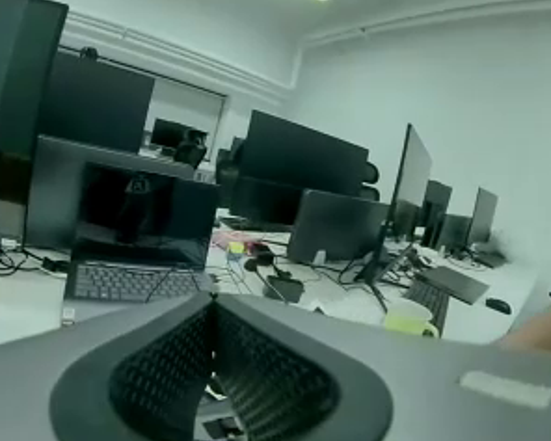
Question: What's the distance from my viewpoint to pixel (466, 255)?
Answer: 180cm

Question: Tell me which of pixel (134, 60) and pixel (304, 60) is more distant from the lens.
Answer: Pixel (304, 60)

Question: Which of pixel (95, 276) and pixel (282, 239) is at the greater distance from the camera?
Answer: Pixel (282, 239)

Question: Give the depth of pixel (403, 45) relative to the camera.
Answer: 267cm

